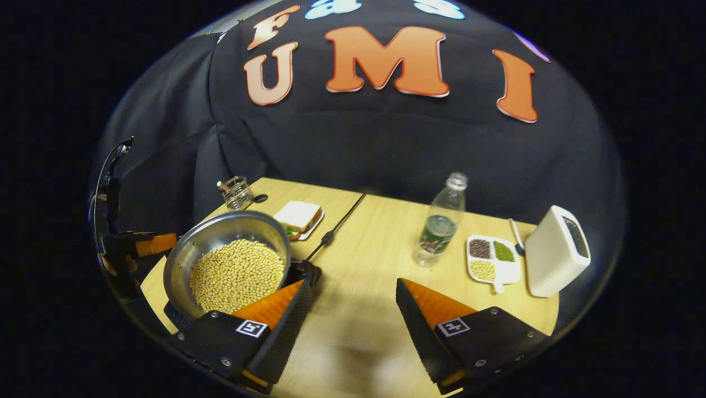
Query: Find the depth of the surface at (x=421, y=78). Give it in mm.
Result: 335 mm from the camera.
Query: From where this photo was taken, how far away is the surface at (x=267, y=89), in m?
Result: 0.45 m, roughly.
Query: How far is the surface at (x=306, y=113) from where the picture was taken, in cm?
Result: Roughly 50 cm.
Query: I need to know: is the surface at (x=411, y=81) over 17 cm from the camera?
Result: yes
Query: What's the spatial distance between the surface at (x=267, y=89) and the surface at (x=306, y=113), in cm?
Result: Roughly 19 cm.
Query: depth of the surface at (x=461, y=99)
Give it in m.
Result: About 0.34 m.
